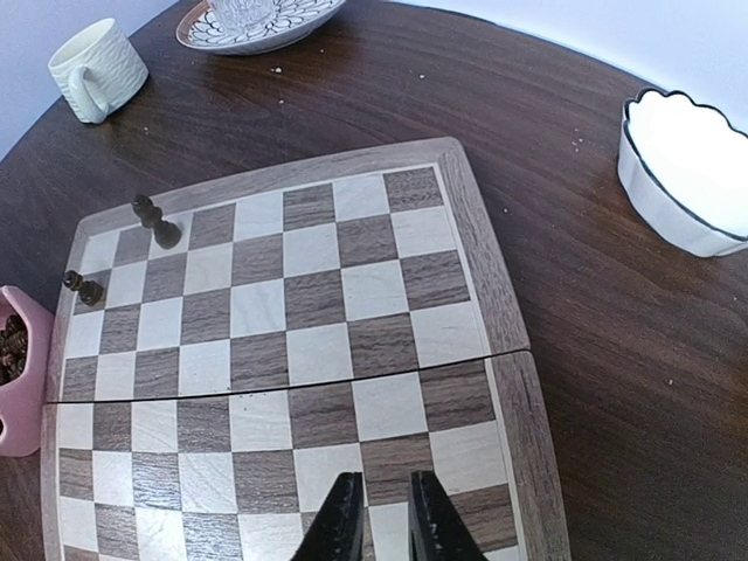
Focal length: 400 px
Please find the distance between the white mug and the gripper's fingertips. roughly 44.8 centimetres
how much do we shift the wrist sideways to center the fingers on the checked wooden board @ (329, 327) left by 2.7 centimetres
Along the gripper's pointing direction, would the checked wooden board lie beyond a 24 centimetres advance? nope
